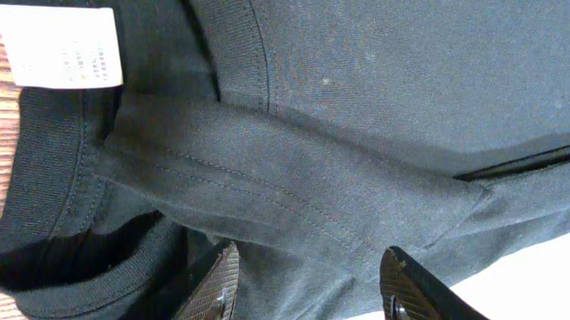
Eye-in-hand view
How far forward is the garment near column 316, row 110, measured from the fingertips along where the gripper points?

Roughly 66 mm.

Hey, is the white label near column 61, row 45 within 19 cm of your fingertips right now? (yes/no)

yes

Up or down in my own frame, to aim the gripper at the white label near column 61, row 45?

Up.

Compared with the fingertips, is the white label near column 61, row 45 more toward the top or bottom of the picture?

Top.

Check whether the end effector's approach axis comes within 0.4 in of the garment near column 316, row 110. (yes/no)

no

